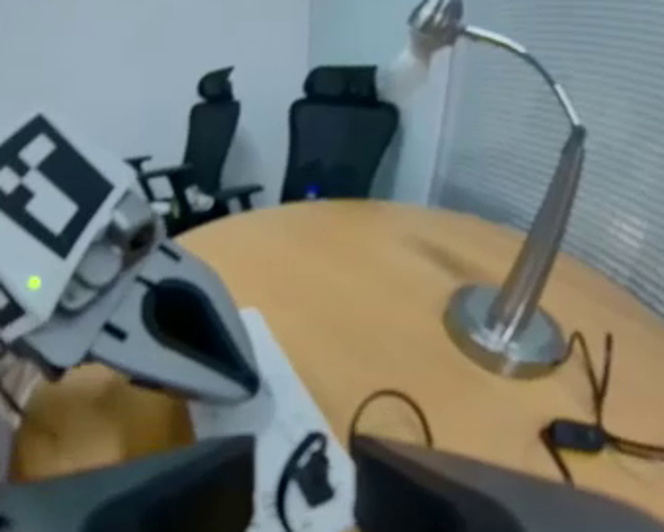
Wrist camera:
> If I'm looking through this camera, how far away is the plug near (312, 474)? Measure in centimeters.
15.5
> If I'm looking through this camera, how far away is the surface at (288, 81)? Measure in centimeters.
169.4
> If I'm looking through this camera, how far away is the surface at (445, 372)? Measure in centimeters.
28.8
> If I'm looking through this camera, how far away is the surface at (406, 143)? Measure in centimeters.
113.1
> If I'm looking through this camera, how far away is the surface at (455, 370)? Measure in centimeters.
29.1
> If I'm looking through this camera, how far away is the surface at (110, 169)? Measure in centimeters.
12.1
